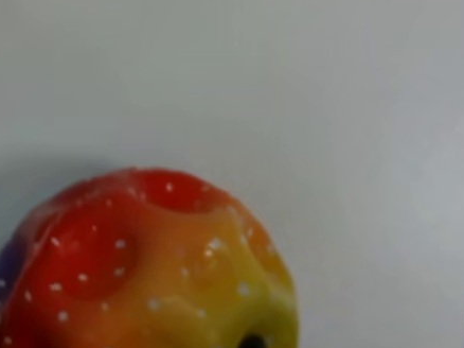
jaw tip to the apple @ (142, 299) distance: 28 millimeters
